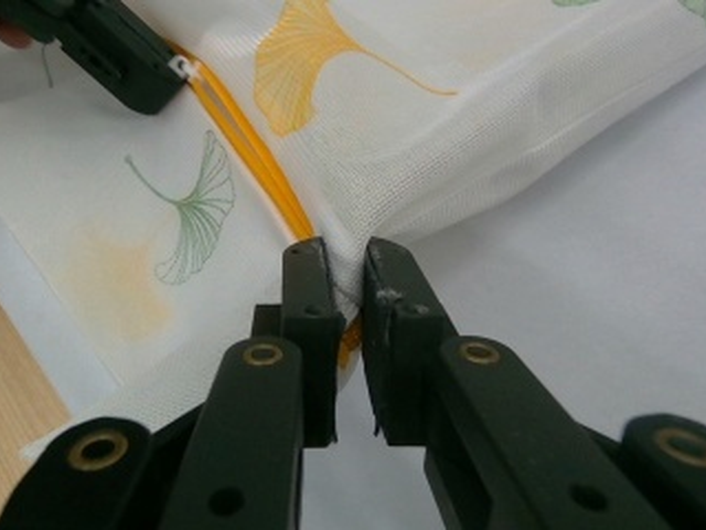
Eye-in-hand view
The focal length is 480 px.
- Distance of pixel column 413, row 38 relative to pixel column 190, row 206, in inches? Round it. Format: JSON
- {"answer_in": 4}
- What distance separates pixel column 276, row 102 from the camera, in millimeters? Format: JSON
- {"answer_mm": 154}
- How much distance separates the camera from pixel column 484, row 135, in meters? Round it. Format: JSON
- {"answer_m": 0.12}
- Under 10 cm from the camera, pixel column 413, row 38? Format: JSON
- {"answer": false}
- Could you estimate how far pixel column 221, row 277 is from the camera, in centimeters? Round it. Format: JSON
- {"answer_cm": 16}
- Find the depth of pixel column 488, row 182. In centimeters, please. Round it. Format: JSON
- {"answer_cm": 14}
